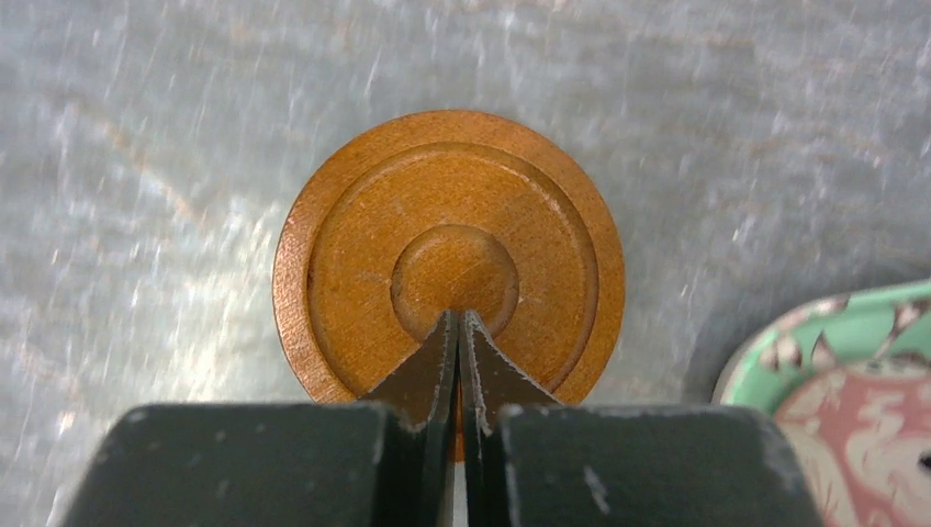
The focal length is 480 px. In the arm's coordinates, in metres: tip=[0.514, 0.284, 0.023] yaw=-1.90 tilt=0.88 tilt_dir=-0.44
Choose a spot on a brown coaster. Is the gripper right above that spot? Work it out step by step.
Brown coaster: pixel (449, 251)
Where the gripper would land: (456, 316)
Error right in the image: about -0.003 m
Error up in the image: about 0.021 m
Image right, in the arm's axes = (cos(yaw), sin(yaw)) = (cos(-1.90), sin(-1.90)) = (-0.323, -0.946)
Image up, in the arm's axes = (-sin(yaw), cos(yaw)) = (0.946, -0.323)
Move = error right * image right + error up * image up = -0.003 * (-0.323, -0.946) + 0.021 * (0.946, -0.323) = (0.021, -0.004) m
Target = tip + move = (0.514, 0.284) + (0.021, -0.004) = (0.535, 0.280) m
Distance to move = sqrt(0.021^2 + (-0.004)^2) = 0.021 m
Lined up (within 0.02 m)? 0.021 >= 0.02, so no
